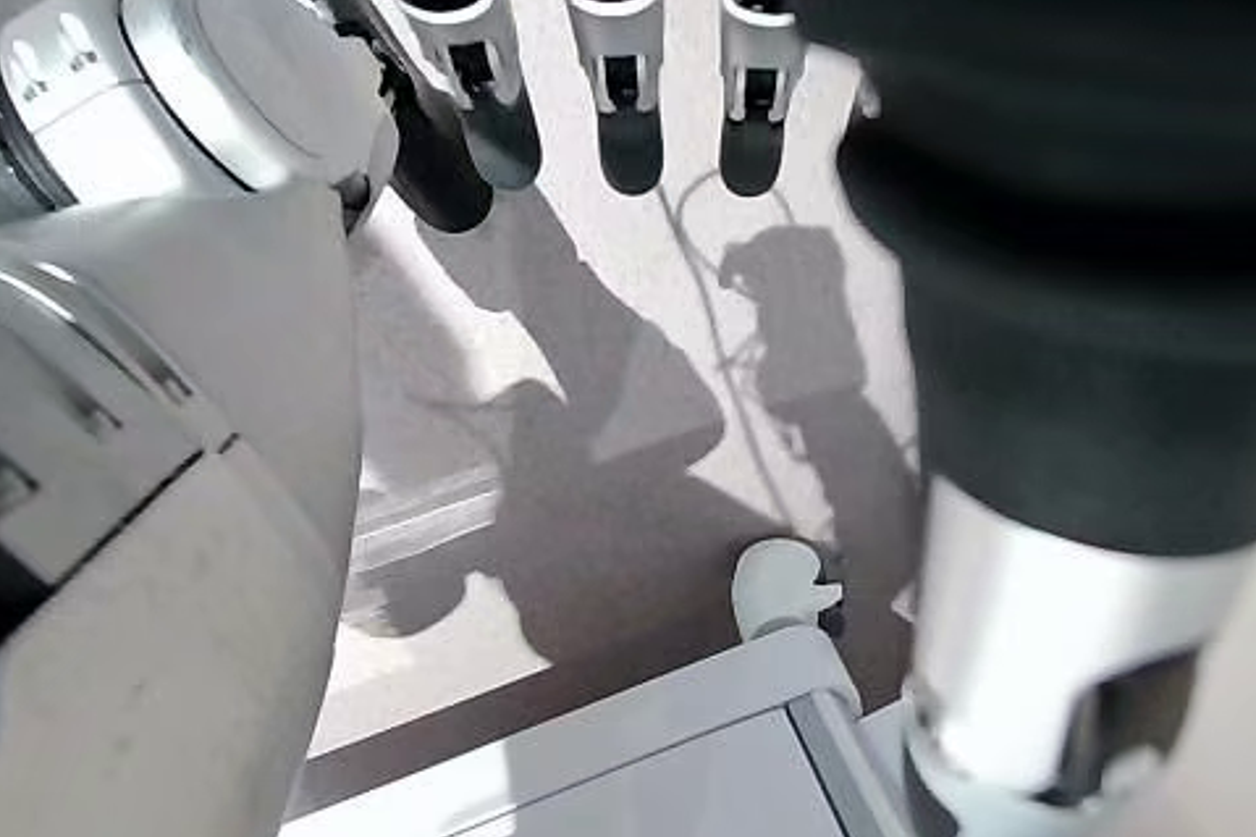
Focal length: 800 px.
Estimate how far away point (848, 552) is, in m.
0.828
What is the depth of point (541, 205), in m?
0.668
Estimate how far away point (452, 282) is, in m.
0.678
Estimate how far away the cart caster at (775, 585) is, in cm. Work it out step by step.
Real size ≈ 9.0 cm
Edge pixels: (733, 595), (820, 576)
Size in the image = √((820 - 733)² + (595 - 576)²) = 89 px
Depth = focal length × real size / size in the image = 800 × 9.0 / 89 = 80.9 cm
